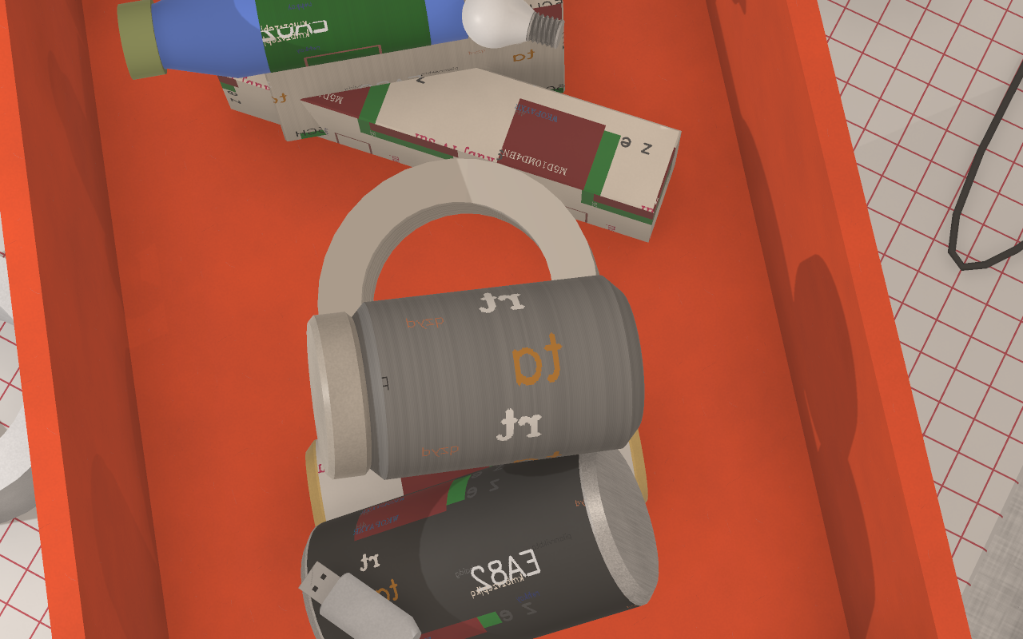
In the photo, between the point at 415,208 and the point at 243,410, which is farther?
the point at 243,410

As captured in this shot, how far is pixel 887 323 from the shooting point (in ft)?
2.238

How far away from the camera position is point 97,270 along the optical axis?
2.665 feet

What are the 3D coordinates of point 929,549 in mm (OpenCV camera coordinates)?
(140, 77, 662)

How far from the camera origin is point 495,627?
2.369ft

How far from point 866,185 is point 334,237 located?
246 millimetres

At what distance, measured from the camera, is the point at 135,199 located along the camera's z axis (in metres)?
0.874

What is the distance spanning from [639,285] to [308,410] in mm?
153

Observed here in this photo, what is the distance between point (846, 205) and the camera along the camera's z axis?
694 mm

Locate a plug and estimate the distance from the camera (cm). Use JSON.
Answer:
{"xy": [357, 606], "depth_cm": 71.6}

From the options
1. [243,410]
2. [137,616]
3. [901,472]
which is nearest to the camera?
[901,472]

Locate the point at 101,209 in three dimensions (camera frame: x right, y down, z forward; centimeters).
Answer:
(-17.6, -4.7, 84.8)

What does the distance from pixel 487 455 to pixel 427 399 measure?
0.033 m

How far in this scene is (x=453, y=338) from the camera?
0.673m

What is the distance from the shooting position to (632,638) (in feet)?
2.694

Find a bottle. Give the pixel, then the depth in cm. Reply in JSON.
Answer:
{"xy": [276, 33], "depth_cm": 76.3}

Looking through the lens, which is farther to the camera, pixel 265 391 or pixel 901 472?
pixel 265 391

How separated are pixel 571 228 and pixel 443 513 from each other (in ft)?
0.417

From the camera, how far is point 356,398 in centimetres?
66.6
